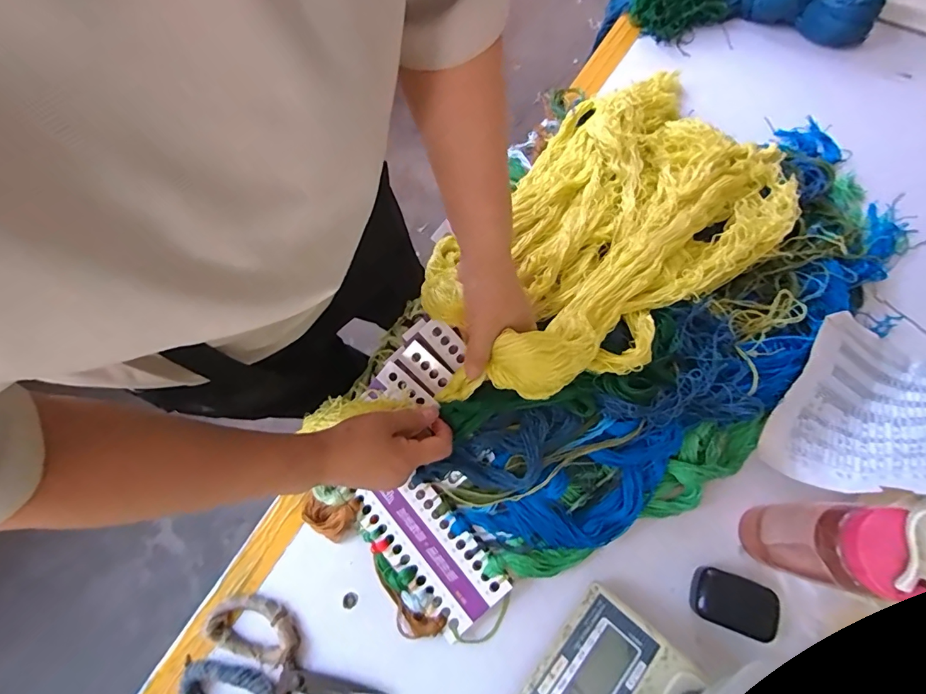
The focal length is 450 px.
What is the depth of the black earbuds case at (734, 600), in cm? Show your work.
Endpoints: (690, 585), (779, 621)
Actual size ≈ 9.9 cm
Apparent size = √((779 − 690)² + (621 − 585)²) = 96 px
Distance = focal length × actual size / apparent size = 450 × 9.9 / 96 = 46.4 cm
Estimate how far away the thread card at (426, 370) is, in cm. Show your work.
Endpoints: (403, 347), (444, 386)
Actual size ≈ 6.3 cm
Apparent size = √((444 − 403)² + (386 − 347)²) = 57 px
Distance = focal length × actual size / apparent size = 450 × 6.3 / 57 = 49.7 cm
